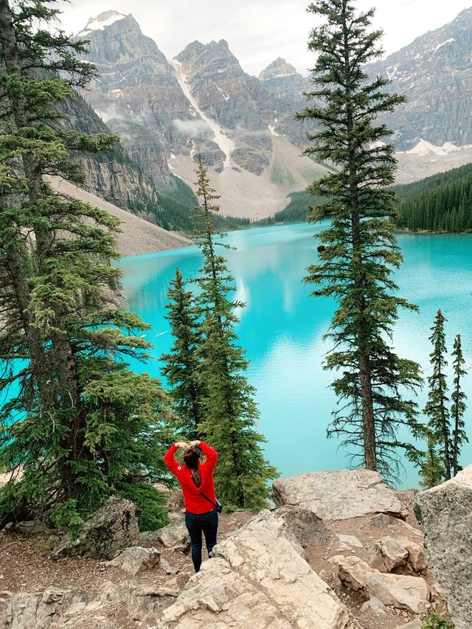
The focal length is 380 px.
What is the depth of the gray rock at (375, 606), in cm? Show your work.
Edges: (360, 607), (387, 612)
Actual size ≈ 37.8 cm
Size in pixels = sqrt((387 - 360)^2 + (612 - 607)^2) = 27 px
Distance = focal length * actual size / size in pixels = 380 * 37.8 / 27 = 532.0 cm
